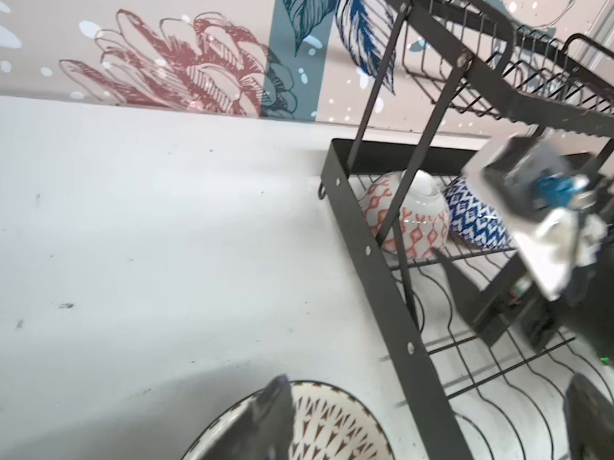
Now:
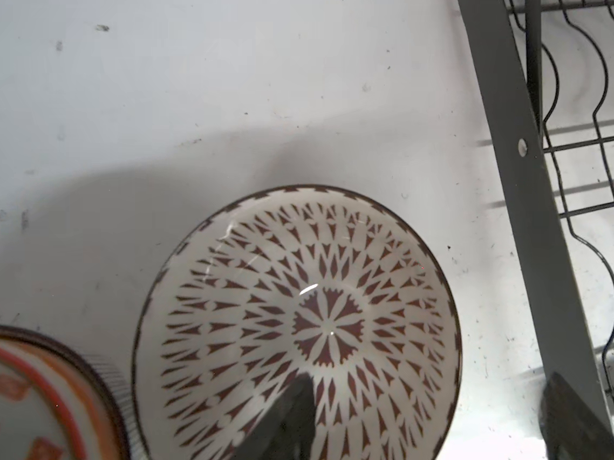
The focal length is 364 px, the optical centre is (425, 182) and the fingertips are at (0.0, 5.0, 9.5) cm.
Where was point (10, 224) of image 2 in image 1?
out of view
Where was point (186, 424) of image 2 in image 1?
out of view
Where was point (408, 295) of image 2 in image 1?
out of view
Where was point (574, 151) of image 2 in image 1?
[441, 353]
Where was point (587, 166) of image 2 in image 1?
[452, 362]
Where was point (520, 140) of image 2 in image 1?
[409, 343]
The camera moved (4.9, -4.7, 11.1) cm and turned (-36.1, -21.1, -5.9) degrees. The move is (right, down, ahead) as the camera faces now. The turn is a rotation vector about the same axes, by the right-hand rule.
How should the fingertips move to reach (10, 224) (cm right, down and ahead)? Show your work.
In image 1: out of view, so can't triangulate
Depth ≈ 18.7 cm
Right of the camera ≈ -21.5 cm
Down from the camera ≈ 2.0 cm
Offset = (right, down, depth) - fingertips = (-21.5, 2.0, 18.7) - (0.0, 5.0, 9.5) = (-21.5, -3.0, 9.2) cm
Between the fingers? no
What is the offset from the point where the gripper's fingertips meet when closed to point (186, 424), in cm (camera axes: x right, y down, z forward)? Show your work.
In image 1: out of view, so can't triangulate
Depth ≈ 13.6 cm
Right of the camera ≈ -9.0 cm
Down from the camera ≈ 8.5 cm
Offset = (right, down, depth) - fingertips = (-9.0, 8.5, 13.6) - (0.0, 5.0, 9.5) = (-9.0, 3.5, 4.1) cm
Between the fingers? no
